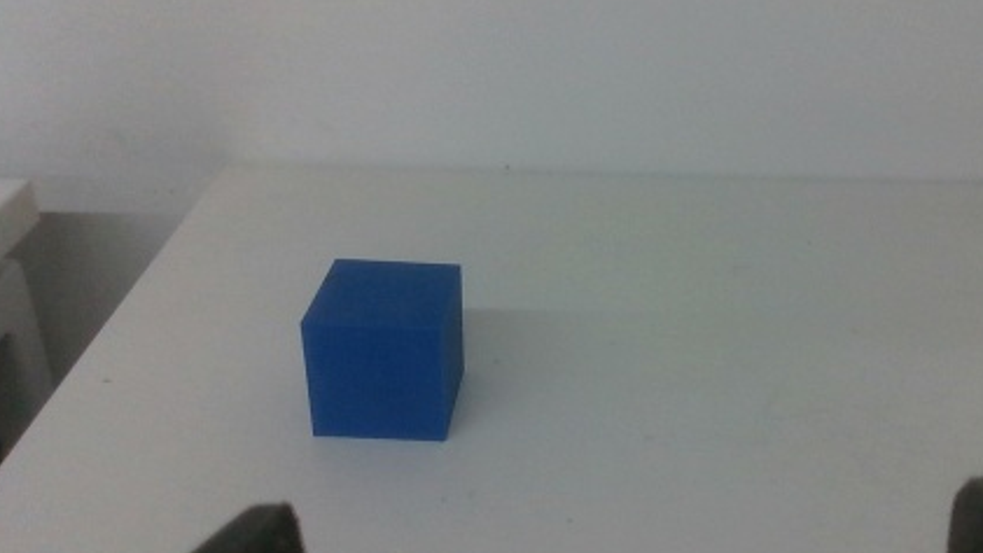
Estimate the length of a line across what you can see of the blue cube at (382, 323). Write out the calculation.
Physical size ≈ 6.9 cm
Edges: (382, 262), (382, 437)
Apparent size = 437 - 262 = 175 px
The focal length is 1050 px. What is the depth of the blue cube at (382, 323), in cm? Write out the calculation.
Depth = focal length × physical size / apparent size = 1050 × 6.9 / 175 = 41.4 cm
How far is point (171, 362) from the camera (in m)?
0.462
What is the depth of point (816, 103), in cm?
62.9
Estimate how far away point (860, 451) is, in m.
0.414
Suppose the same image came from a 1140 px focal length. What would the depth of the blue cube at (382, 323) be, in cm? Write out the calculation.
Depth = focal length × physical size / apparent size = 1140 × 6.9 / 175 = 44.9 cm
